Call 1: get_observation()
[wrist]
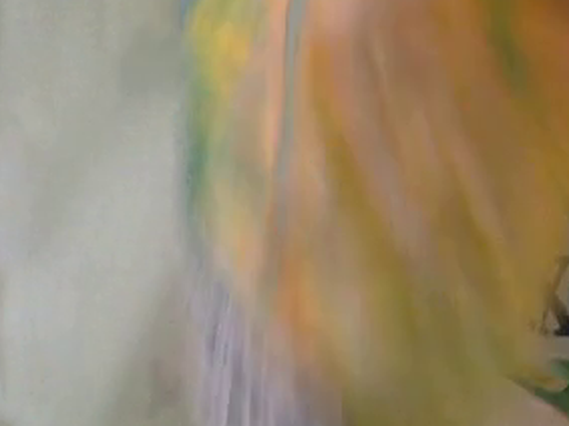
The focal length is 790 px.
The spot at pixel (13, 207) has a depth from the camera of 387 mm.
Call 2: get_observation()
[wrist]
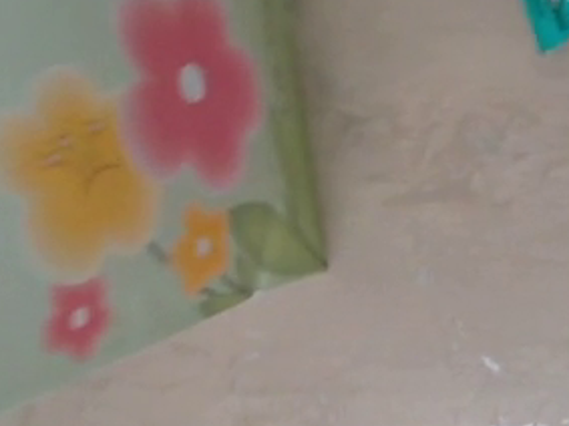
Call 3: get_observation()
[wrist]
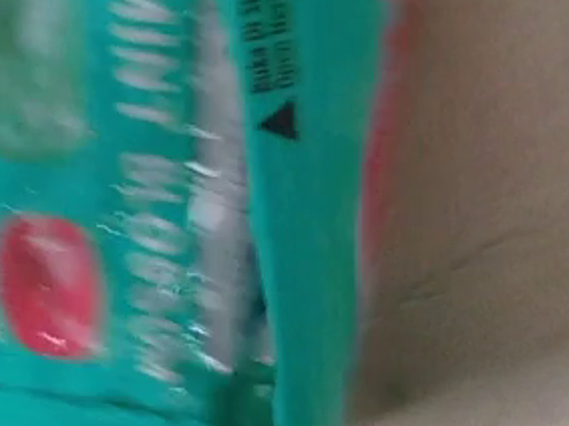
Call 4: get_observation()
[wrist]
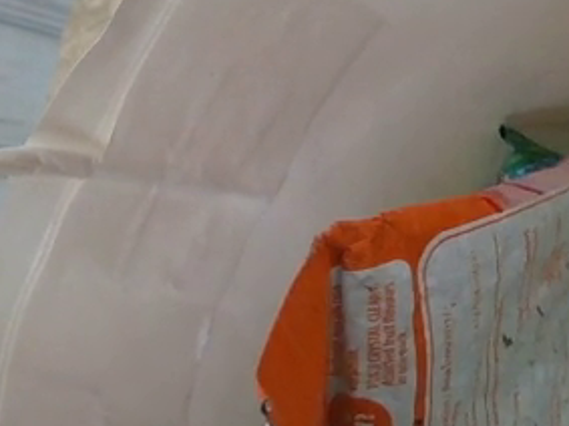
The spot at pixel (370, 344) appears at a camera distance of 104 mm.
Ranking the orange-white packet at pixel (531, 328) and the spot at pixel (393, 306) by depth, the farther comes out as the orange-white packet at pixel (531, 328).
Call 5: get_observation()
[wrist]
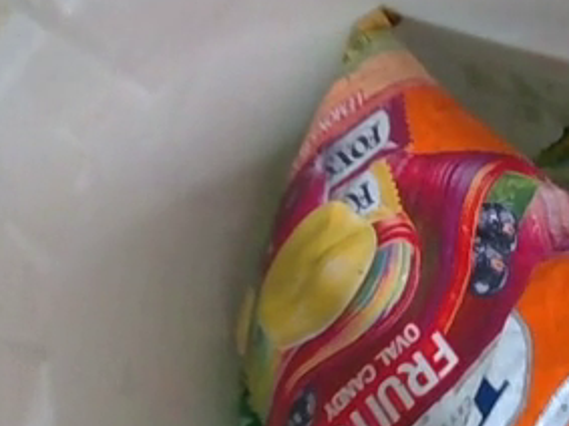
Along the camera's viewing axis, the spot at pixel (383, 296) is 212 mm out.
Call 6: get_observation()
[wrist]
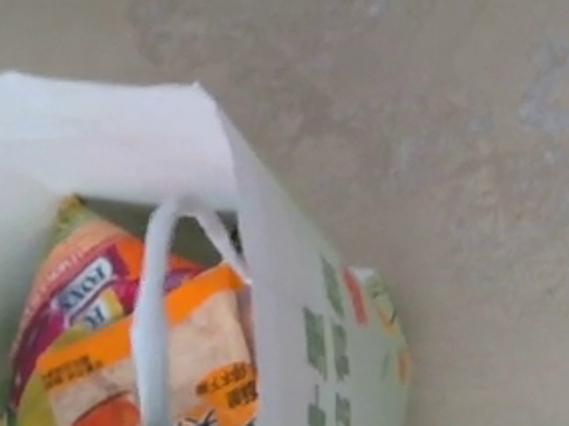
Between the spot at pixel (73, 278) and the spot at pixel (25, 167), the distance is 48 mm.
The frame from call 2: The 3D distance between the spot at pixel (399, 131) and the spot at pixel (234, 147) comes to 81 mm.
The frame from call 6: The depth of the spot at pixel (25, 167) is 314 mm.
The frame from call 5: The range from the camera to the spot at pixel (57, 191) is 193 mm.
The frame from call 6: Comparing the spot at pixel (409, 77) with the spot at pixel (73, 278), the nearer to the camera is the spot at pixel (73, 278).
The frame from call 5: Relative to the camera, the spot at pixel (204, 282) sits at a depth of 266 mm.
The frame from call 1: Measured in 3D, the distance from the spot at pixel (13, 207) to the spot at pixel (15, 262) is 27 mm.
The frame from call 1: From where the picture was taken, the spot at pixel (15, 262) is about 389 mm away.
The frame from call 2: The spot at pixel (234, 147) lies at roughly 266 mm from the camera.
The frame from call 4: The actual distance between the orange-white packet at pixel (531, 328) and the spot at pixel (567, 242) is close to 18 mm.
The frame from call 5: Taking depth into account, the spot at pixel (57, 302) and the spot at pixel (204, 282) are 74 mm apart.
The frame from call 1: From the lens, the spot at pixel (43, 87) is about 409 mm away.
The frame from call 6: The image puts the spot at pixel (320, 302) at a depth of 242 mm.
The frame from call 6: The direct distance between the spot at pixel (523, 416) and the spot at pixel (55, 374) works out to 233 mm.
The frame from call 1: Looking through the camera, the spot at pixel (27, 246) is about 389 mm away.
